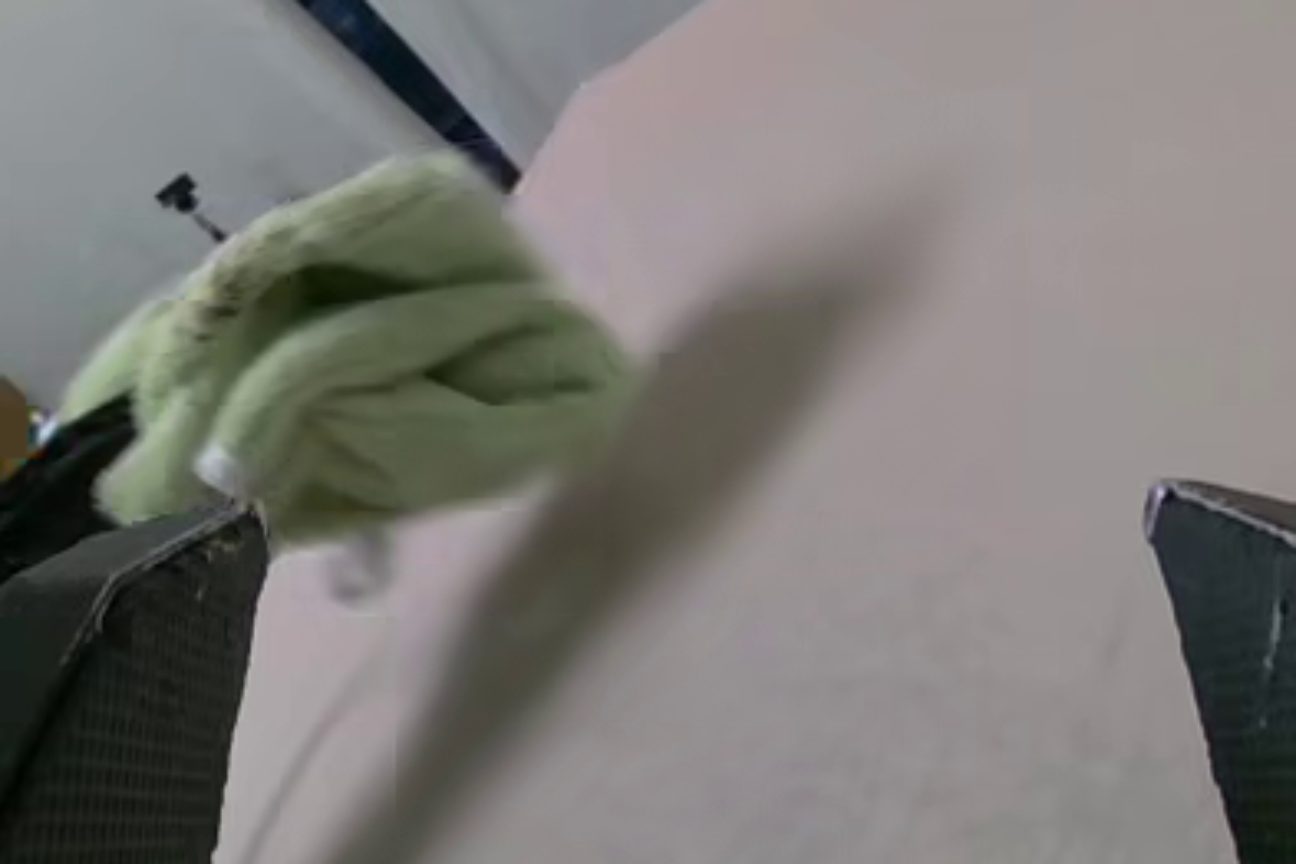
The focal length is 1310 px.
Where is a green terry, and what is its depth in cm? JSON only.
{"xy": [377, 361], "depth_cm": 33.4}
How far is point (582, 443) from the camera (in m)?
0.353
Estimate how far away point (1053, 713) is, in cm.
21.6
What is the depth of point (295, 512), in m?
0.347
